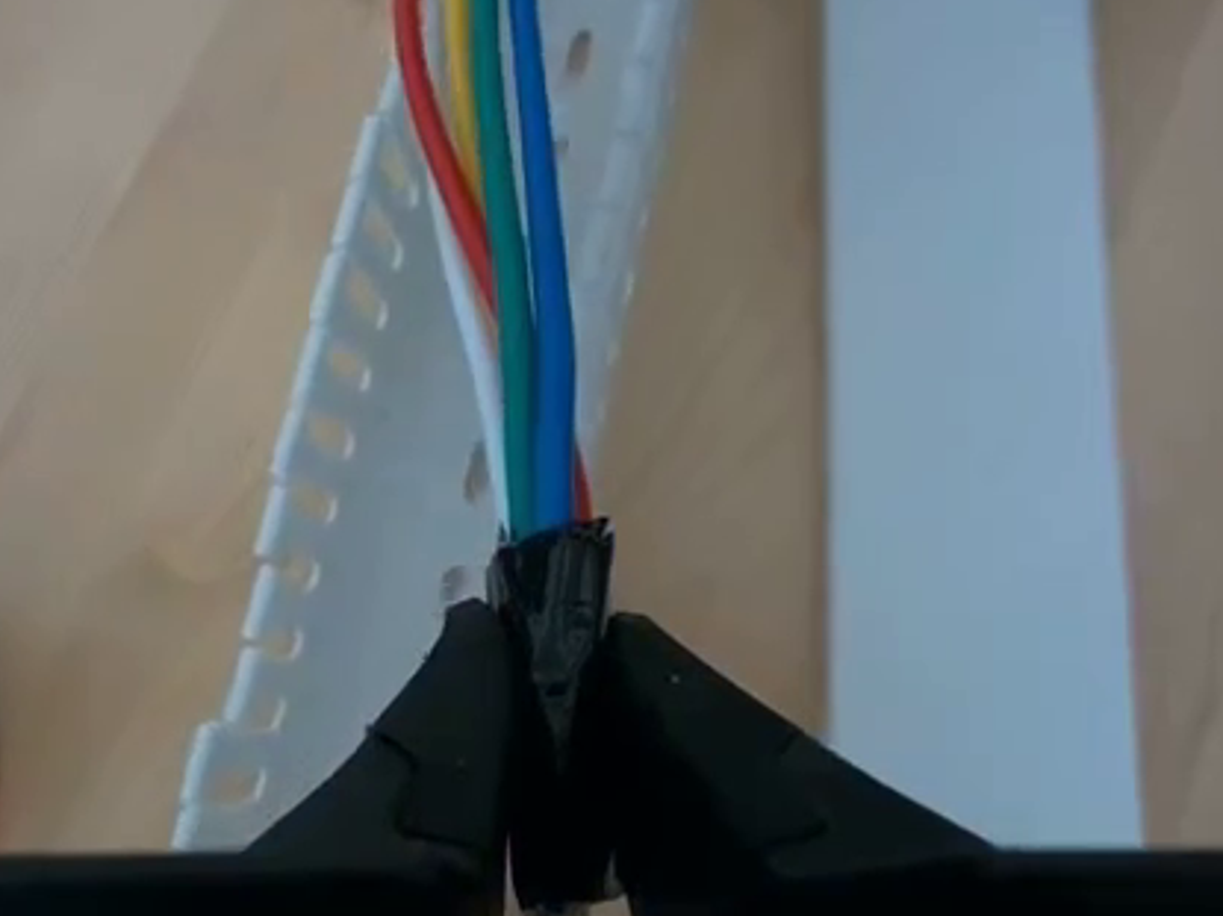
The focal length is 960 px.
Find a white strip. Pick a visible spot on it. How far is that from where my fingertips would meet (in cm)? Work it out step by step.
Where the fingertips would meet: at (569, 658), depth ≈ 11.0 cm
White strip: at (982, 702), depth ≈ 17.0 cm
Forward = object depth − fingertip depth = 17.0 − 11.0 = 6.0 cm
Right of the fingertips ≈ 8.0 cm
Down from the fingertips ≈ 1.9 cm
Straight-line distance = √(forward² + right² + down²) = √(6.0² + 8.0² + 1.9²) = 10.2 cm
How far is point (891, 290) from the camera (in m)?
0.190
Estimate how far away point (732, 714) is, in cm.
7.8
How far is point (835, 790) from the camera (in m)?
0.066
